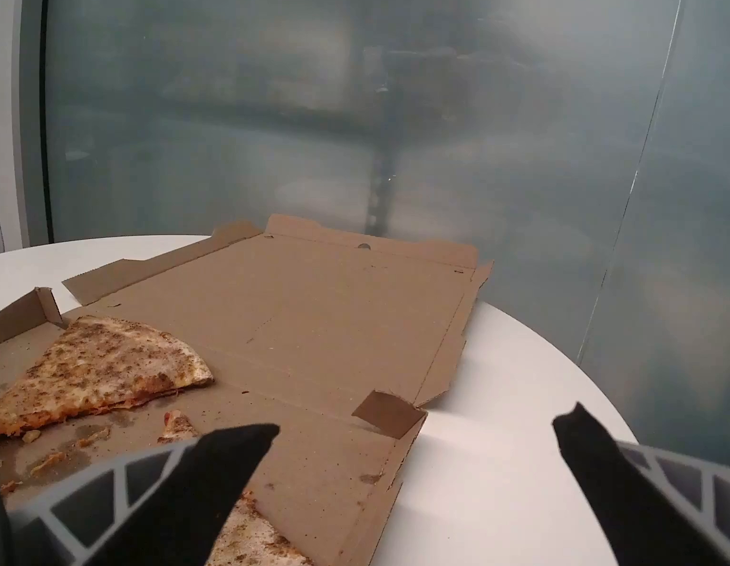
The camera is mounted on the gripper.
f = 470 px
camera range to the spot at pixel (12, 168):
44.4in
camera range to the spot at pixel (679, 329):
28.5in
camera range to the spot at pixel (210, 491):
3.4in
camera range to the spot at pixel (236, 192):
39.7in
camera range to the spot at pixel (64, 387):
14.8in
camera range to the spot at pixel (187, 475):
3.2in
